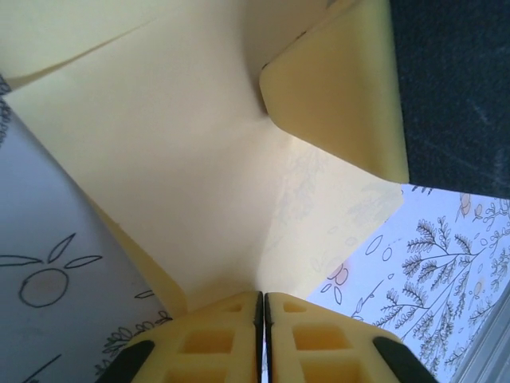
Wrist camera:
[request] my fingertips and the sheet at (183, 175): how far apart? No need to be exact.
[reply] ~5 cm
